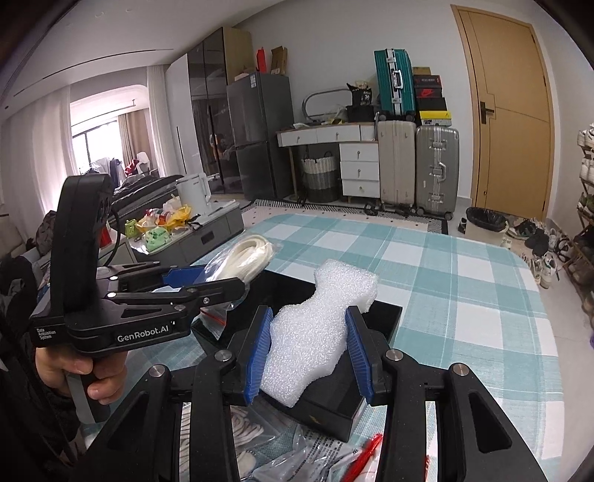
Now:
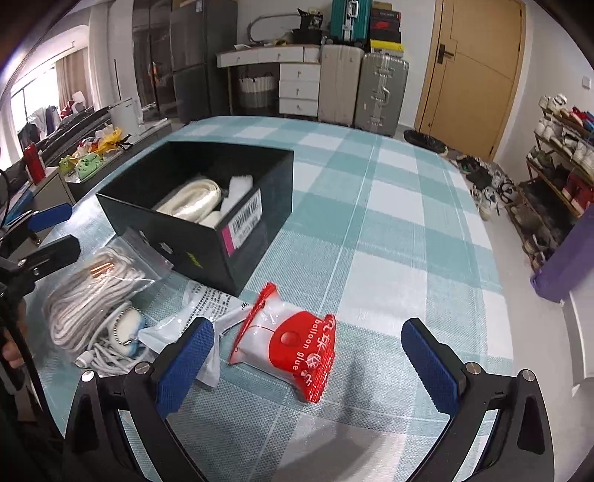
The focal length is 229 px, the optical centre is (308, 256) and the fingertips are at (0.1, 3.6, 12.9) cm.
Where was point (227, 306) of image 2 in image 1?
[338, 451]
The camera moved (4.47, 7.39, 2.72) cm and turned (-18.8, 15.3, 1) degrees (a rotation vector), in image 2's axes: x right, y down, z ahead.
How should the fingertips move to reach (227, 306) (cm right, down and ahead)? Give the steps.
Match in image 1: (338, 451)
Lens distortion: too large to triangulate
Estimated depth ≈ 16.0 cm
Right of the camera ≈ -6.0 cm
Down from the camera ≈ 3.7 cm
Offset = (right, down, depth) - fingertips = (-6.0, 3.7, 16.0) - (0.1, 3.6, 12.9) = (-6.1, 0.1, 3.1) cm
Would the fingertips close on that exact spot? no
